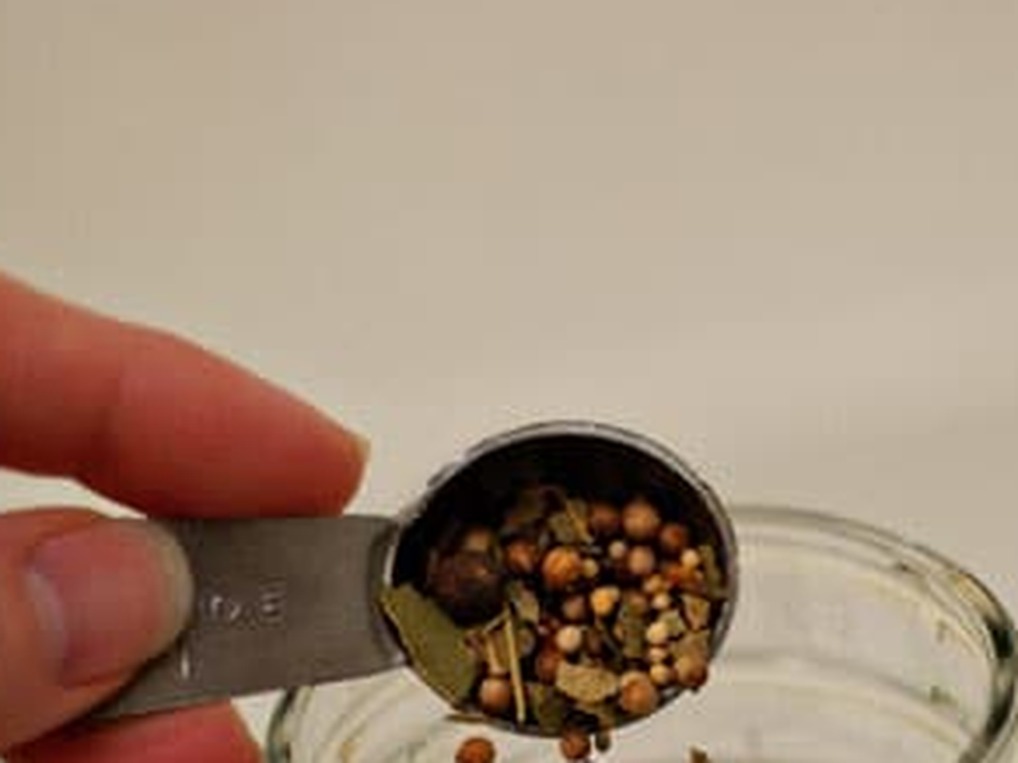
### What's the distance between the surface at column 904, row 677 and the surface at column 883, row 666?
0.1 inches.

### Is the metal measuring spoon at column 344, row 561 less than 5.5 inches away from where the picture was taken?
1) Yes
2) No
2

### distance camera the green spice flake at column 432, row 642
1) 12.5 inches
2) 6.0 inches
1

### Distance of the surface at column 904, row 677 from the lens?
1) 13.2 inches
2) 28.1 inches
3) 60.0 inches
1

### camera to the surface at column 316, row 547 distance pls
1) 20.3 inches
2) 12.6 inches
2

### Report the depth value at the surface at column 883, row 666.
1) 13.3 inches
2) 19.3 inches
1

### How far into the scene is the surface at column 89, row 393, counting from the camera?
1) 7.8 inches
2) 13.6 inches
2

### What distance separates the metal measuring spoon at column 344, row 561 from the green spice flake at column 432, row 642?
0.4 inches.

